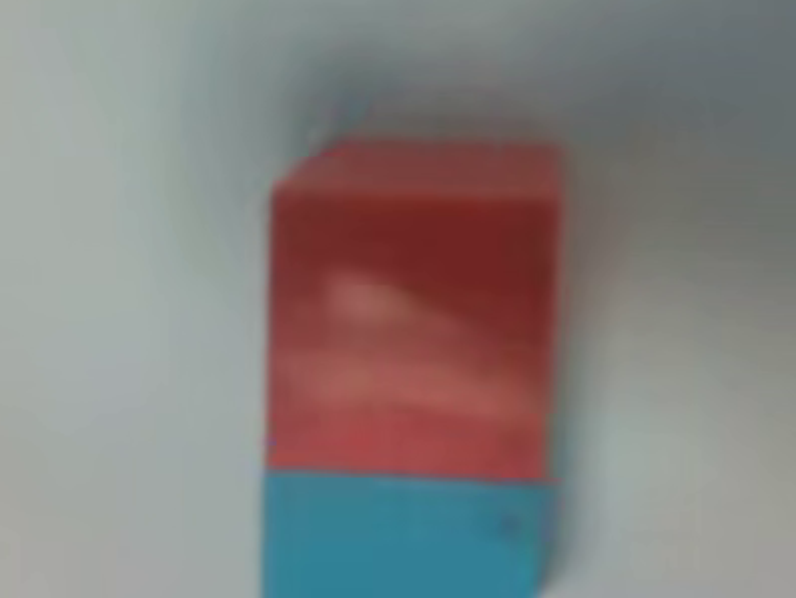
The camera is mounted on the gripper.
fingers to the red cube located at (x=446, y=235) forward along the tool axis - 1.6 in
